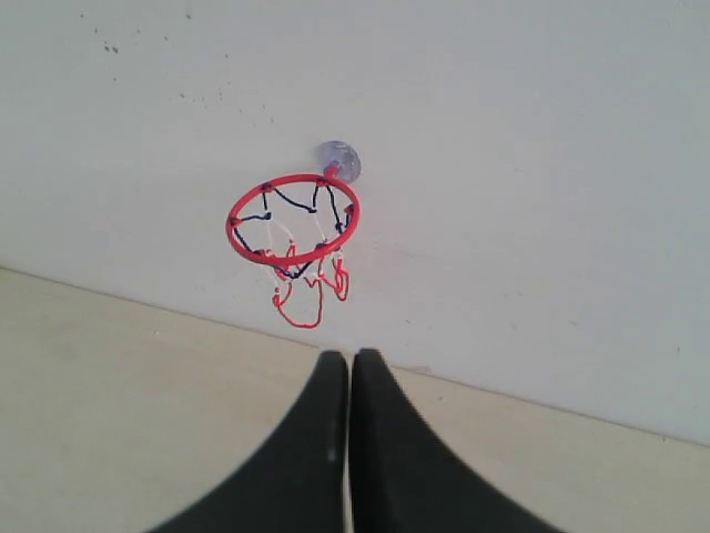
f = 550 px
So how far away from us is point (310, 318) in this picture? Answer in cm. Tell me briefly. Looking through the camera, point (310, 318) is about 59.0 centimetres away.
Say the depth of point (183, 133). Answer in cm. Tell me briefly. The depth at point (183, 133) is 51.8 centimetres.
How much farther than point (669, 268) is point (545, 435) from the camera? Answer in cm. Use a full sentence. The distance from the camera to point (545, 435) minus the distance to point (669, 268) comes out to 9.9 centimetres.
How far off is point (417, 87) from whoever took this picture? Answer in cm. Tell me briefly. The range from the camera to point (417, 87) is 40.2 centimetres.
